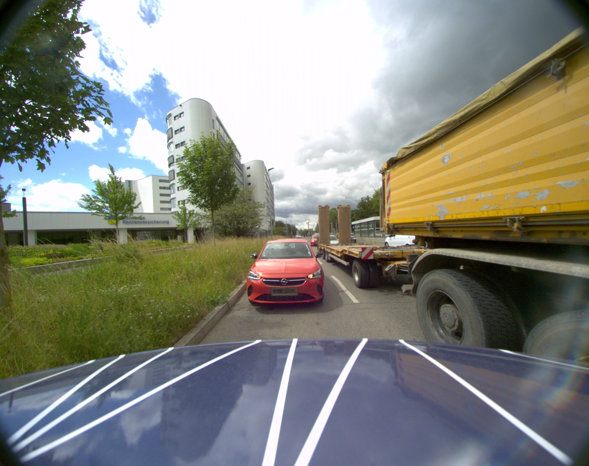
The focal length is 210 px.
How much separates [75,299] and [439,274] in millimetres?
6407

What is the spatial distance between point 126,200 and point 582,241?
70.4 ft

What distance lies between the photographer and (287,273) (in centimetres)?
431

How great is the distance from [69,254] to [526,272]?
19.0m

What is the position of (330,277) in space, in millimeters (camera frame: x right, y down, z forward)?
(1327, 1609, 7921)

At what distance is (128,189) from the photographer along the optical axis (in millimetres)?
16533

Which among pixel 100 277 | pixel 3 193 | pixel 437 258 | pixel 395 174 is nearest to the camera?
pixel 437 258

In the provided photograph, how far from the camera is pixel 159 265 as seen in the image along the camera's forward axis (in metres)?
6.76

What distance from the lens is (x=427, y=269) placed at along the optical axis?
8.19ft

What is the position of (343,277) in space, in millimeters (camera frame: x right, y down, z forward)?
(1821, 1607, 7857)

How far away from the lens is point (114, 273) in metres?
5.18

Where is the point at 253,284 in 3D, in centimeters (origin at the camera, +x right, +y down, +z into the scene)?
(-82, 96, 408)

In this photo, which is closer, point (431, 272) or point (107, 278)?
point (431, 272)

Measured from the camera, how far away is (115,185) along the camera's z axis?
15830mm

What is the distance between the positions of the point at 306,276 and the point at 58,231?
156 feet

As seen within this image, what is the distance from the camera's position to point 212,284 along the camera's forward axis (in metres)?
5.54

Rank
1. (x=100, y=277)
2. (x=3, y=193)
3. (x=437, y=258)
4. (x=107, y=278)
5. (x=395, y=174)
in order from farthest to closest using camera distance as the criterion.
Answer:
(x=3, y=193), (x=100, y=277), (x=107, y=278), (x=395, y=174), (x=437, y=258)

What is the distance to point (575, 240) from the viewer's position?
3.90 feet

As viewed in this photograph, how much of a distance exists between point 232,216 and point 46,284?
18.4 m

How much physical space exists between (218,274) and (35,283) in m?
3.99

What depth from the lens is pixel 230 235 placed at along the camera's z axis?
21771 millimetres

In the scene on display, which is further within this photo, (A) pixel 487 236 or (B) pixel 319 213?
(B) pixel 319 213

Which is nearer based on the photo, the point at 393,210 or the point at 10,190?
the point at 393,210
